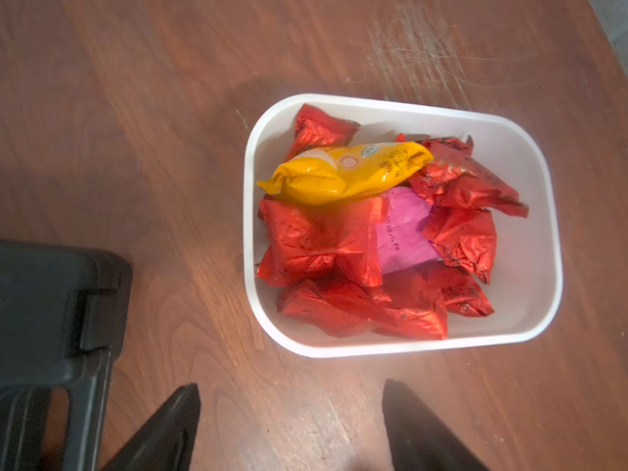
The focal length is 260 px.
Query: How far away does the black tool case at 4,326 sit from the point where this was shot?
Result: 0.123 meters
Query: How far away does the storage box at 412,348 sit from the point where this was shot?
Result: 0.181 meters
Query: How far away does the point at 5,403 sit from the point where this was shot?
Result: 0.122 meters
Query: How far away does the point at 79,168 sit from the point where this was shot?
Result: 0.202 meters
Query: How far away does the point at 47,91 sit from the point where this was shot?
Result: 0.204 meters
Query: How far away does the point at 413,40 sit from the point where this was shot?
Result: 0.309 meters
